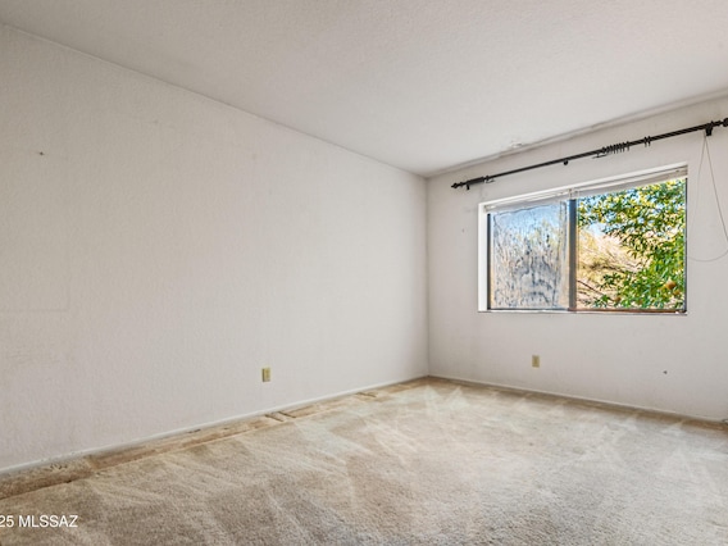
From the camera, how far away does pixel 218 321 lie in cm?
299

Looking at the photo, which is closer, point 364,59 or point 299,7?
point 299,7

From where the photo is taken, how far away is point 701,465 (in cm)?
210

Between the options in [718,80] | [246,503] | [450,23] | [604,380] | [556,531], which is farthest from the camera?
[604,380]

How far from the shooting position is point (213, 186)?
3012 mm

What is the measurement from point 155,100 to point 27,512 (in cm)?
240

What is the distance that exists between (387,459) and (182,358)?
1.55m

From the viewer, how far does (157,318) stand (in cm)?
269

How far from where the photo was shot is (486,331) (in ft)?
14.0

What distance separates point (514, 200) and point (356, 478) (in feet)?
10.6

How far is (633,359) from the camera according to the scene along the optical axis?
10.6ft

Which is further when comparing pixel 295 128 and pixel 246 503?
pixel 295 128

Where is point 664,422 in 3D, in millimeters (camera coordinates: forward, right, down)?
(2837, 2195, 1089)

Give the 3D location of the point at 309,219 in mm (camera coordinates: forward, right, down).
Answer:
(3634, -487, -480)

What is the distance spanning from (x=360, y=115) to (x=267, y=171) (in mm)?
894

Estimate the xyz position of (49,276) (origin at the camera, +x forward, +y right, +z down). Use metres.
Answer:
(2.31, -1.76, 0.02)

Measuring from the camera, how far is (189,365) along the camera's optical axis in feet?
9.26

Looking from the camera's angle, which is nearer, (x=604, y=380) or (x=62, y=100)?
(x=62, y=100)

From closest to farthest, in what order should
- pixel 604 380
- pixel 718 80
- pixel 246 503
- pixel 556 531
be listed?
pixel 556 531, pixel 246 503, pixel 718 80, pixel 604 380

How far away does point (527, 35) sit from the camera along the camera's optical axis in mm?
2239

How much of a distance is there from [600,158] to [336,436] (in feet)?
10.5

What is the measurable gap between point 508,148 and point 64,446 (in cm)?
414

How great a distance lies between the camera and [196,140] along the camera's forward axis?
2.94 meters
